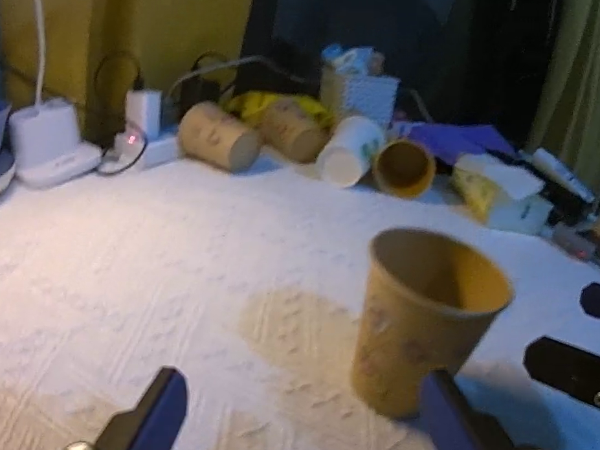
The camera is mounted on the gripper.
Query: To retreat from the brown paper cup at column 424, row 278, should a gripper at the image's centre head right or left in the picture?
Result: left
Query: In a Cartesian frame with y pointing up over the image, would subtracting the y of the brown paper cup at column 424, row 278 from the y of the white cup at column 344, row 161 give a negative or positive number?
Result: positive
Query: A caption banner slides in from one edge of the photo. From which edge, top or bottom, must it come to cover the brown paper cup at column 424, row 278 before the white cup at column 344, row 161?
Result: bottom
